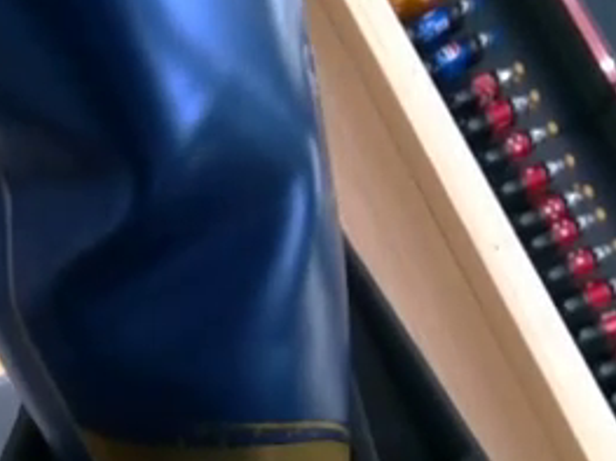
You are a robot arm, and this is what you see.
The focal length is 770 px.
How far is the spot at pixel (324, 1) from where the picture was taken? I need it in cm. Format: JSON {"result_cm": 44.4}
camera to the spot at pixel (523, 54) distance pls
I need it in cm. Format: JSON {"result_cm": 218.8}
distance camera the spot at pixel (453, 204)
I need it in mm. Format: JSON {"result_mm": 406}
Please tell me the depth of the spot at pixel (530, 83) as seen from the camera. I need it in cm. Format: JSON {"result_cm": 217.1}
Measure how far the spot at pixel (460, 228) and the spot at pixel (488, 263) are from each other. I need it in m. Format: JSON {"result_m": 0.022}
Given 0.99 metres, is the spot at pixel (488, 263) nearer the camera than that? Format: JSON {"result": true}
